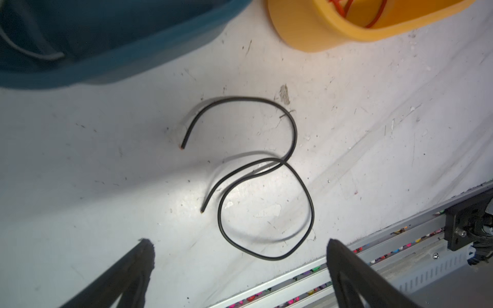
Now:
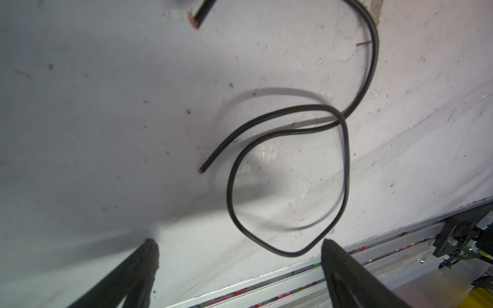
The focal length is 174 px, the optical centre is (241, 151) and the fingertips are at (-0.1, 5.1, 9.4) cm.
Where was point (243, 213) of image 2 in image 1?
[235, 234]
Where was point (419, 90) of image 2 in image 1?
[343, 124]
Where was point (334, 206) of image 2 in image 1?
[307, 218]
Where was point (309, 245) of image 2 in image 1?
[290, 250]
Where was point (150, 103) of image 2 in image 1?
[169, 182]
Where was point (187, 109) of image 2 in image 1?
[188, 179]
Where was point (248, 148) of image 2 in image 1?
[227, 192]
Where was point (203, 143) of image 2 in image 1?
[200, 195]
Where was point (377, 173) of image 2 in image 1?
[336, 187]
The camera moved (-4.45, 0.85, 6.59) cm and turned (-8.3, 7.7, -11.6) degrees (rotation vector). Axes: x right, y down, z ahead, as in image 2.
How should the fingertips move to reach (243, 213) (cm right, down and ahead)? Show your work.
In image 1: (235, 234)
Lens distortion: small
Without the rotation = (235, 234) rotated by (8.3, -7.7, 11.6) degrees = (199, 201)
Parallax in x = 199 - 243 = -44 px
Pixels from centre = 199 - 241 = -42 px
Depth = (focal length · move right - pixels from centre · move ahead) / parallax = (174 · (-4.45) - (-42) · 6.59) / (-44) = (-774.3 - (-276.78)) / (-44) = -497.52 / (-44) = 11.3 cm
Right of the camera ≈ 0.1 cm
Down from the camera ≈ 3.8 cm
Offset = (right, down, depth) - fingertips = (0.1, 3.8, 11.3) - (-0.1, 5.1, 9.4) = (0.2, -1.3, 1.9) cm
If I closed now, would that point be between the fingertips? no
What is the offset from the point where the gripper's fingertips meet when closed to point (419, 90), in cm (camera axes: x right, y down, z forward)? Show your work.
In image 1: (343, 124)
Lens distortion: small
Without the rotation = (343, 124) rotated by (8.3, -7.7, 11.6) degrees = (321, 119)
Parallax in x = 321 - 419 = -98 px
Pixels from centre = 321 - 241 = 80 px
Depth = (focal length · move right - pixels from centre · move ahead) / parallax = (174 · (-4.45) - 80 · 6.59) / (-98) = (-774.3 - 527.2) / (-98) = -1301.5 / (-98) = 13.3 cm
Right of the camera ≈ 13.7 cm
Down from the camera ≈ -4.4 cm
Offset = (right, down, depth) - fingertips = (13.7, -4.4, 13.3) - (-0.1, 5.1, 9.4) = (13.8, -9.5, 3.9) cm
If I closed now, would that point be between the fingertips? no
